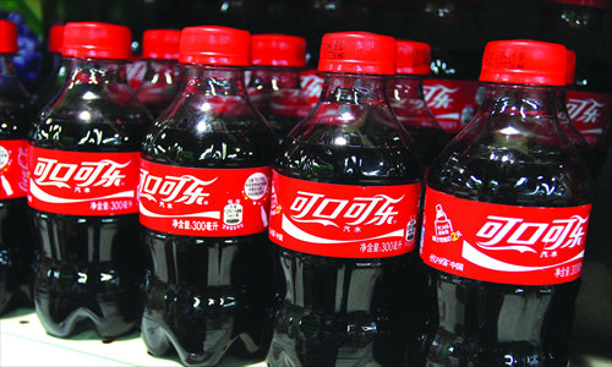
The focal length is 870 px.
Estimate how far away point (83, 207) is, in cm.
38.7
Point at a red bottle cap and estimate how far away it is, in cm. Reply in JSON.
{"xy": [524, 63], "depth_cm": 31.1}
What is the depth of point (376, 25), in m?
0.462
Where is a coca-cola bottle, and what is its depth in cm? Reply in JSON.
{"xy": [89, 189], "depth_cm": 38.5}
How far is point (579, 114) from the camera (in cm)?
39.5
